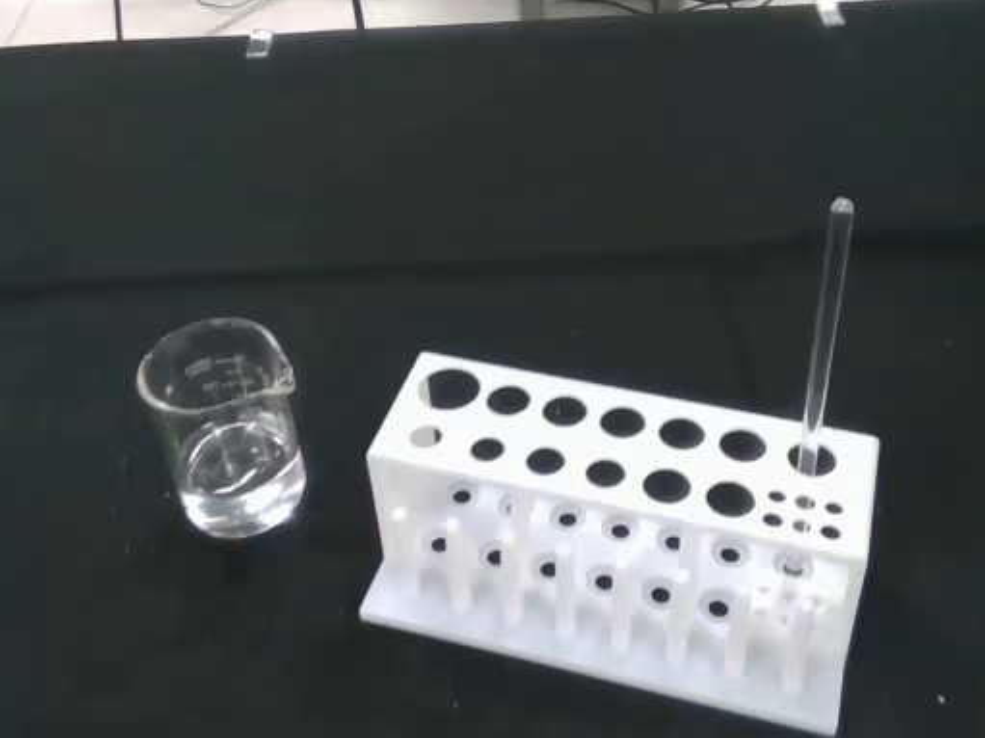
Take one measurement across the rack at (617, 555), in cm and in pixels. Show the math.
Real span ≈ 22.7 cm
Edges: (373, 494), (862, 585)
Apparent span = √((862 - 373)² + (585 - 494)²) = 497 px
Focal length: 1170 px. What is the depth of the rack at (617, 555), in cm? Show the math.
Distance = focal length × real span / apparent span = 1170 × 22.7 / 497 = 53.4 cm
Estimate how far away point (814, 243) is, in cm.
79.4
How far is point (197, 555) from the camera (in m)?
0.611
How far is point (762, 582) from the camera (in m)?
0.532
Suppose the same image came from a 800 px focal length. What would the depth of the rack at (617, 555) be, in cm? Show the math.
Distance = focal length × real span / apparent span = 800 × 22.7 / 497 = 36.5 cm
